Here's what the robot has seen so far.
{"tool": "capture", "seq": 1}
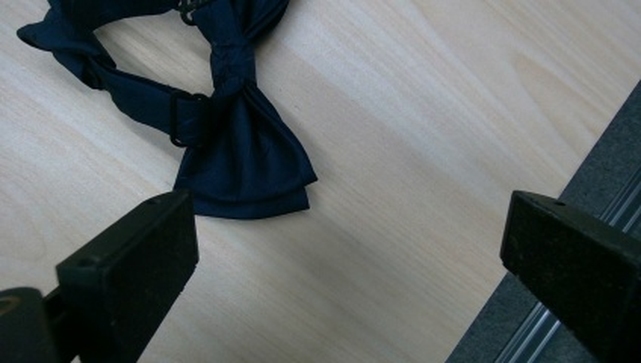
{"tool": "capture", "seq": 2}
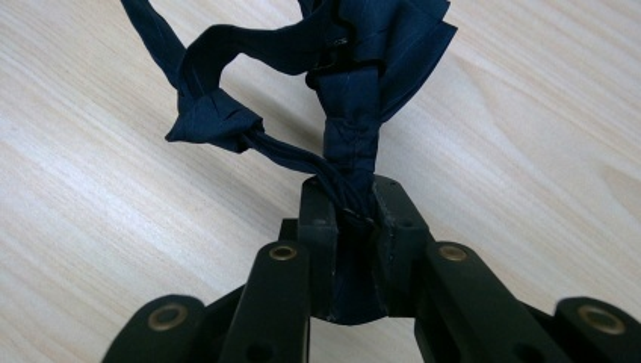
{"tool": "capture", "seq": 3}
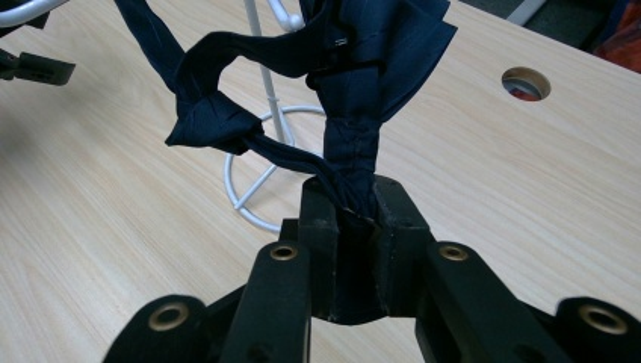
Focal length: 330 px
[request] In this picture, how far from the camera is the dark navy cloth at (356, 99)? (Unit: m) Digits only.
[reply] 0.088
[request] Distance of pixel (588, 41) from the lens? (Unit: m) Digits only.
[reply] 0.819
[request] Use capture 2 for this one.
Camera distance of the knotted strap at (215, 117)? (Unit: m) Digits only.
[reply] 0.092
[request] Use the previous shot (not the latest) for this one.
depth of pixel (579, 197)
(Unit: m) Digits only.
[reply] 0.156
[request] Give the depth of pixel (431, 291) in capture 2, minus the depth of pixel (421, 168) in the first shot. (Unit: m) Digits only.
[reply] -0.085
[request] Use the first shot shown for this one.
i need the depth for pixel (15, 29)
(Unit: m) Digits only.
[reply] 0.131
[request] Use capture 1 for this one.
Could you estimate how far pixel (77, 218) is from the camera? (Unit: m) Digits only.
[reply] 0.136
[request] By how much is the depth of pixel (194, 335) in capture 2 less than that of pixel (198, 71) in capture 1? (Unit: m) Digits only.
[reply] 0.088
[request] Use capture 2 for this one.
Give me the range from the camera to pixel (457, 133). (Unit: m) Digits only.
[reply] 0.156
